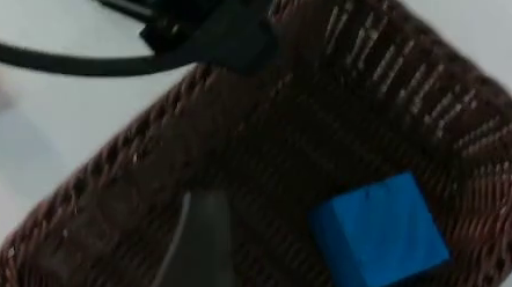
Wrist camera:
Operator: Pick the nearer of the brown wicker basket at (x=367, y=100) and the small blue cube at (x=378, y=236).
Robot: the small blue cube
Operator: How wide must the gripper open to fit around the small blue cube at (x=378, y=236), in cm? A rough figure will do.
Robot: 6 centimetres
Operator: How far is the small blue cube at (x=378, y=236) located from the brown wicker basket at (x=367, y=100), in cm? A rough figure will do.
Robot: 12 centimetres
